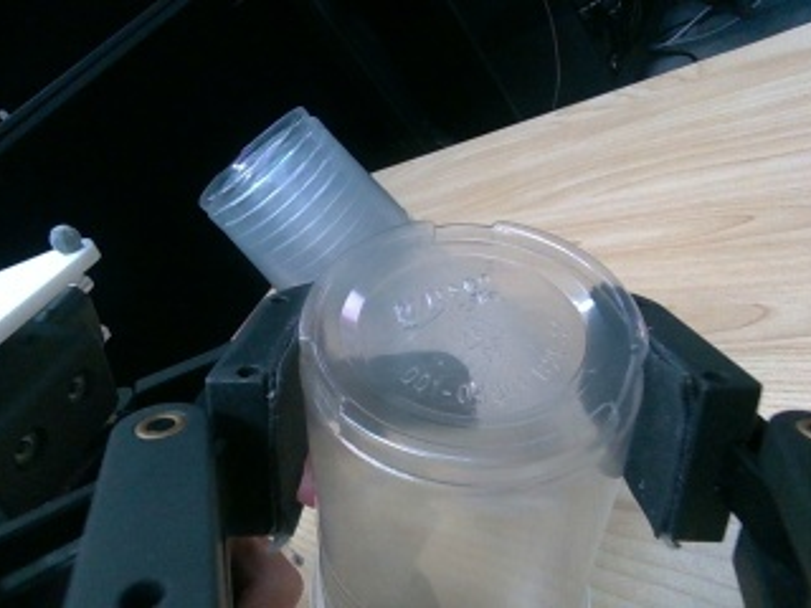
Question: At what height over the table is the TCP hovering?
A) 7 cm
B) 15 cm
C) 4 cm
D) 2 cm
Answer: B

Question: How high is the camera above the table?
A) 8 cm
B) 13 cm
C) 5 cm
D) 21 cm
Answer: D

